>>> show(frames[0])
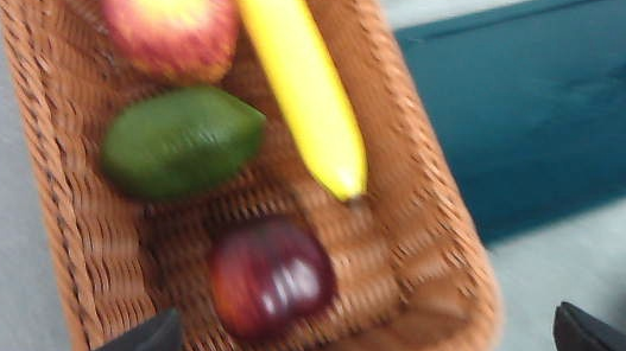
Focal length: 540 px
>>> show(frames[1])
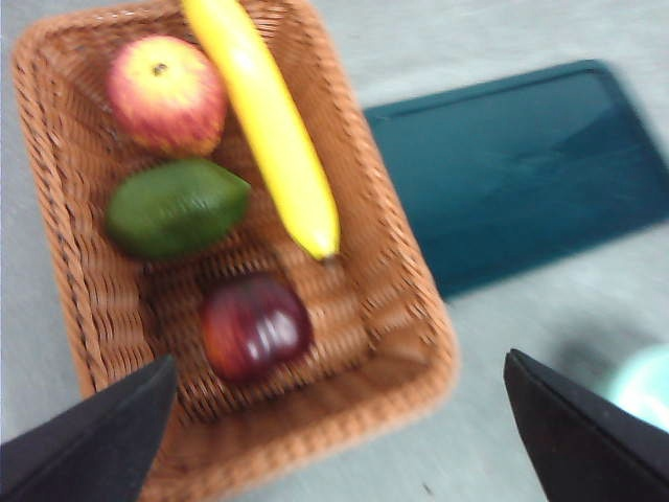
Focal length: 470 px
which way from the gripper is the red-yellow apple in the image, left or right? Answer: left
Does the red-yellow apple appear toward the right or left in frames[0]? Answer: left
